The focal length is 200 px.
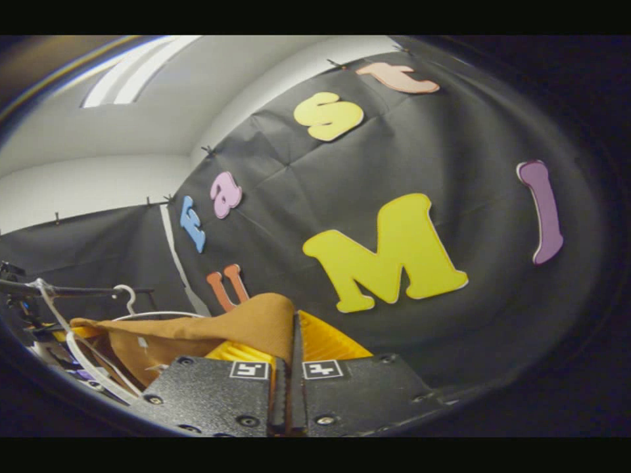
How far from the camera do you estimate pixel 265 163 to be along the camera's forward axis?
579 millimetres

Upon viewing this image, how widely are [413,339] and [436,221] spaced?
369 mm

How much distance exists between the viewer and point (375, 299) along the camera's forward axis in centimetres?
48.3

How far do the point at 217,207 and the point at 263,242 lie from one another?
26.2cm

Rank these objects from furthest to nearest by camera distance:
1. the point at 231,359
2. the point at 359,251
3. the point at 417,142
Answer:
1. the point at 359,251
2. the point at 417,142
3. the point at 231,359

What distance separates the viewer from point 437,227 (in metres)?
0.35

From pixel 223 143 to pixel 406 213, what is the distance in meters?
0.72

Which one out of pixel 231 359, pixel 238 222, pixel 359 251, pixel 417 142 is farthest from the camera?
pixel 238 222

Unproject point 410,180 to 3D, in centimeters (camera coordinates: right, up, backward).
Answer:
(20.8, 13.7, -37.1)

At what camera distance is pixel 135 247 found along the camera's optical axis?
2.465 ft

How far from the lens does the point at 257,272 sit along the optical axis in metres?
0.66

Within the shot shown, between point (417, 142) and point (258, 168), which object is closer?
point (417, 142)

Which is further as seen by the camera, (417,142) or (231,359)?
(417,142)

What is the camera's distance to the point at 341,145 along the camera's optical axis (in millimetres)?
438

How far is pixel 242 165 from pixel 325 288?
536 millimetres

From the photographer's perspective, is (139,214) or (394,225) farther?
(139,214)

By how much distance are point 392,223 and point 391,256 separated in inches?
3.44

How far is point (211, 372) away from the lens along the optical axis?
0.167ft

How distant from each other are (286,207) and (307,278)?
24.1cm

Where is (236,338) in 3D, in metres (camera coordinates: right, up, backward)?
(-0.042, -0.064, -0.090)

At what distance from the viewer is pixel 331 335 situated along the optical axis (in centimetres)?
10.3

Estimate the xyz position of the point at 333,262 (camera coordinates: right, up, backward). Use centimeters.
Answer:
(4.9, -7.7, -52.5)

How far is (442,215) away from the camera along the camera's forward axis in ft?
1.11
